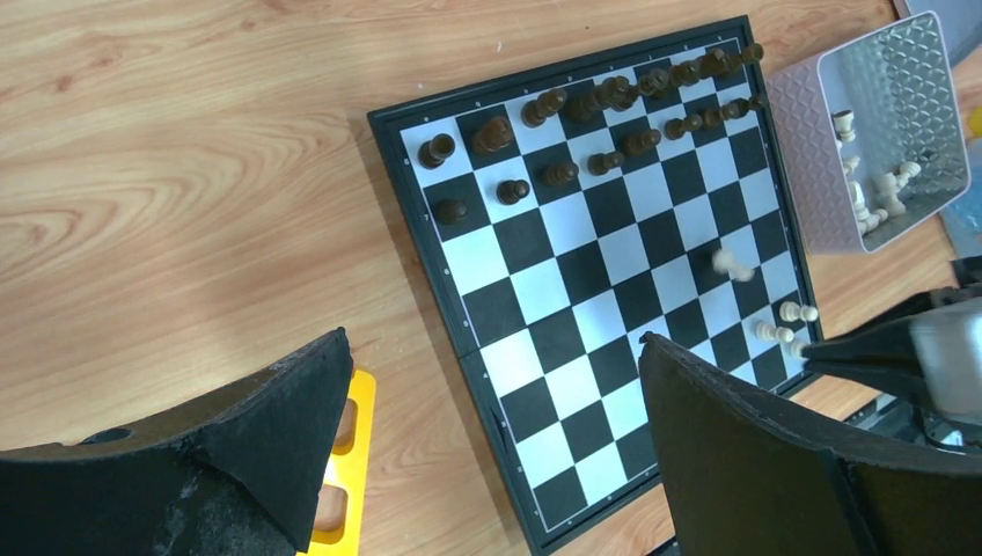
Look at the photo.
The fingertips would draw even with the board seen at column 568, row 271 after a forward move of 14 cm.
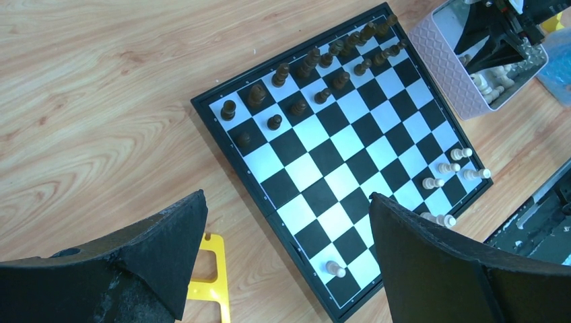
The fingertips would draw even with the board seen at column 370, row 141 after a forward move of 18 cm.
